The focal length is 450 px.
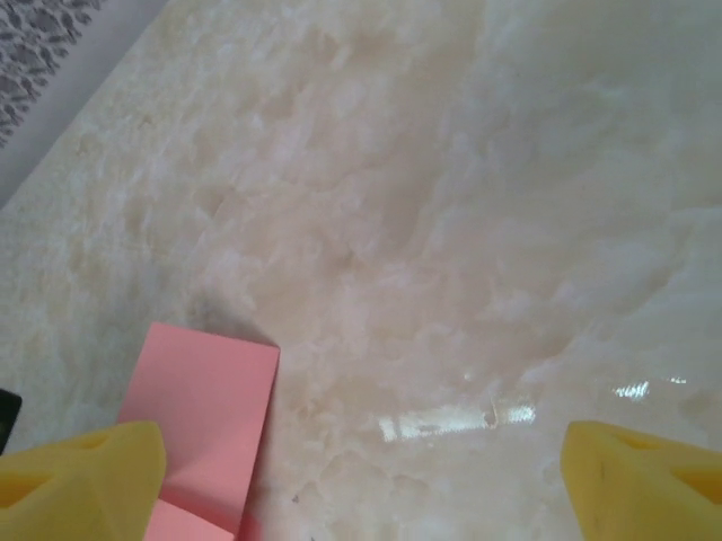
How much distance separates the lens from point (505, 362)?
0.622ft

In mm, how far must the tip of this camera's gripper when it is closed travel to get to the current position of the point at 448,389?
118

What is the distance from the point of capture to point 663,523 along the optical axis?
0.064 m

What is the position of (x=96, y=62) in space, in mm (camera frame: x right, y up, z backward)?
(-309, 248, -511)

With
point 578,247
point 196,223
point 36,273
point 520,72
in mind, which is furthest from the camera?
point 36,273

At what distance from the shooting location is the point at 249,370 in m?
0.276

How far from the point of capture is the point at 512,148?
0.203 m

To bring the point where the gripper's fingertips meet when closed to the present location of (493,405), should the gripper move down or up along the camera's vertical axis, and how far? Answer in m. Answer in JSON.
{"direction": "down", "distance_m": 0.021}

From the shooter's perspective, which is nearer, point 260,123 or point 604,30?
point 604,30

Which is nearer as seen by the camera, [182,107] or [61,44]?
[182,107]

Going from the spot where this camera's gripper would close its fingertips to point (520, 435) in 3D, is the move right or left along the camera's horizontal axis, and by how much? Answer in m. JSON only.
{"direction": "right", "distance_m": 0.065}

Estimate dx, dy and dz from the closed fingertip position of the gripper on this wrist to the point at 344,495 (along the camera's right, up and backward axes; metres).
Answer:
(-0.009, -0.079, -0.135)

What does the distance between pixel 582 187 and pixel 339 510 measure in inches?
7.65

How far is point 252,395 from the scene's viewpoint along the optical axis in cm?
27.1

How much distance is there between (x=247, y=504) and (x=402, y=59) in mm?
279

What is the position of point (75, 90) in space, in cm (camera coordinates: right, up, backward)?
(-35.2, 22.7, -53.8)

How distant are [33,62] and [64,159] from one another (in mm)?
110

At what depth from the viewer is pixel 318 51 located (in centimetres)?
29.3

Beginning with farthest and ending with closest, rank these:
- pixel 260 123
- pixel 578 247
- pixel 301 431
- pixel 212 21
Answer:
pixel 212 21, pixel 260 123, pixel 301 431, pixel 578 247

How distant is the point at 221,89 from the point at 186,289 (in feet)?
0.537

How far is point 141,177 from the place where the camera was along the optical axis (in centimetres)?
41.7

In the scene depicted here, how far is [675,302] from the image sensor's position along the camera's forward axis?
15.7 cm

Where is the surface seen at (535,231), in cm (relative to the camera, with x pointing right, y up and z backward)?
(7.5, 1.9, -19.1)

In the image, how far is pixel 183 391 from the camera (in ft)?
0.928

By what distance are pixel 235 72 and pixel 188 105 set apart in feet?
0.209

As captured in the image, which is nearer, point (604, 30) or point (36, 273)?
point (604, 30)

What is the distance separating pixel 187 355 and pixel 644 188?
26.6 centimetres
